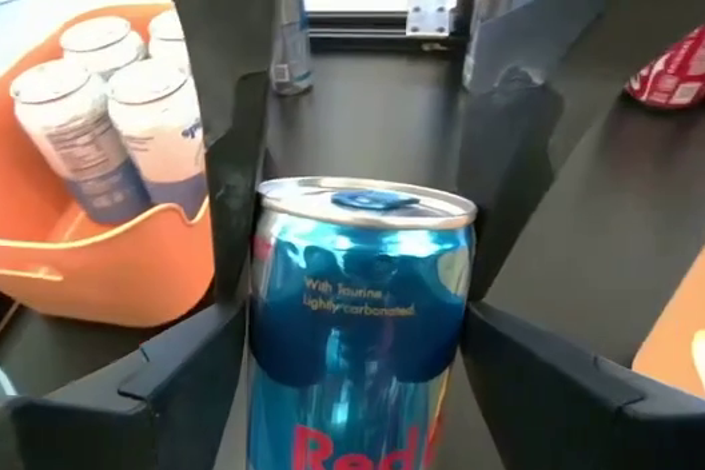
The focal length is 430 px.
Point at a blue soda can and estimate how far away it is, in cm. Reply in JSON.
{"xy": [365, 242], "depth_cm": 7.8}
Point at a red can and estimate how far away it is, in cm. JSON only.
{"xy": [673, 84], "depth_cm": 39.7}
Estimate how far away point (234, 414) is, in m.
0.269
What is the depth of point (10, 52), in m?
2.515
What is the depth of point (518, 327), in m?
0.086
